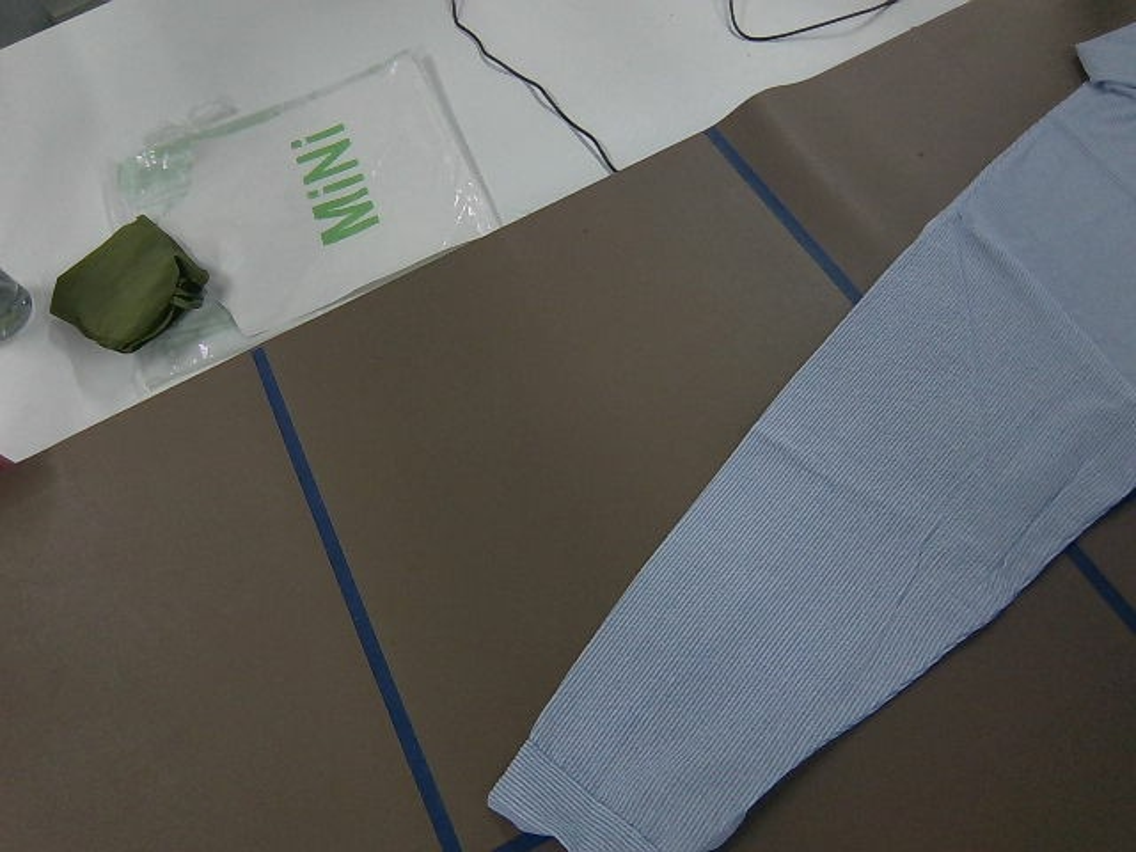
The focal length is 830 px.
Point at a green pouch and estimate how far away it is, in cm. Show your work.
Position in the image: (125, 291)
Opposite edges: (79, 330), (183, 248)
Apparent size = √((183 − 79)² + (330 − 248)²) = 132 px
Physical size ≈ 11.8 cm
Depth = focal length × physical size / apparent size = 830 × 11.8 / 132 = 74.2 cm
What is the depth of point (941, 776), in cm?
44.7
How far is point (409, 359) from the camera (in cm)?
61.0
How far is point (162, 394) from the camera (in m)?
0.623
